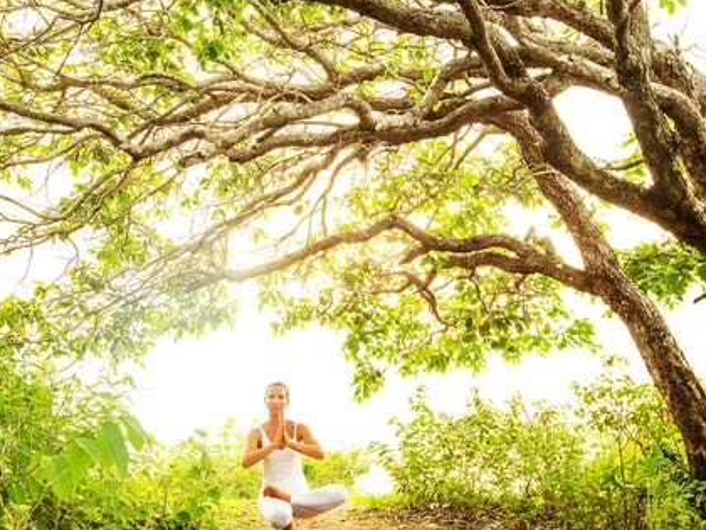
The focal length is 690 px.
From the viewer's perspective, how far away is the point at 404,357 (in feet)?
30.5

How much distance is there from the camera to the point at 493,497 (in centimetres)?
903

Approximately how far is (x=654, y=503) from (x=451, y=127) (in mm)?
3227

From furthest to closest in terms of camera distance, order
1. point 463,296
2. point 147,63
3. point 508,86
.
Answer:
1. point 463,296
2. point 147,63
3. point 508,86

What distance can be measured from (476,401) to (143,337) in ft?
16.5

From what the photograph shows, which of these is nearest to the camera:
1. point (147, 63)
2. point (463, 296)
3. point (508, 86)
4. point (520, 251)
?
point (508, 86)

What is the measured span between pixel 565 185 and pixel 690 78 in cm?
155

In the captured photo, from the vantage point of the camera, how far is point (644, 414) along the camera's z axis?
701 cm

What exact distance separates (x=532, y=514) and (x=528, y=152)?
439 centimetres

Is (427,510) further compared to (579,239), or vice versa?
(427,510)

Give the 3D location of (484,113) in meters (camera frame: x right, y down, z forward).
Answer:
(1.12, -1.28, 5.93)

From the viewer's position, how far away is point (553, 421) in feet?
28.1

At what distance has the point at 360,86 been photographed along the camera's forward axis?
7528 millimetres

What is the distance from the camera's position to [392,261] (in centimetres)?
843

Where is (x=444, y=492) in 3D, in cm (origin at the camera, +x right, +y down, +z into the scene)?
(129, 319, 960)

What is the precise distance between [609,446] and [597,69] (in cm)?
424

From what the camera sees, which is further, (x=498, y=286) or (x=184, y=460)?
(x=498, y=286)

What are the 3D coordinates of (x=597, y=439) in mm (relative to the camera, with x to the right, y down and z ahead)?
(2826, 2023, 7950)

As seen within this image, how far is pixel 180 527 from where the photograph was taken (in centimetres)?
517

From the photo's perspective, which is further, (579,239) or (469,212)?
(469,212)

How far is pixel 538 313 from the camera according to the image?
30.0 ft

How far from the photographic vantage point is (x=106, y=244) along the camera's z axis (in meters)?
7.53

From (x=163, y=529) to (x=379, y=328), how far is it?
455 centimetres
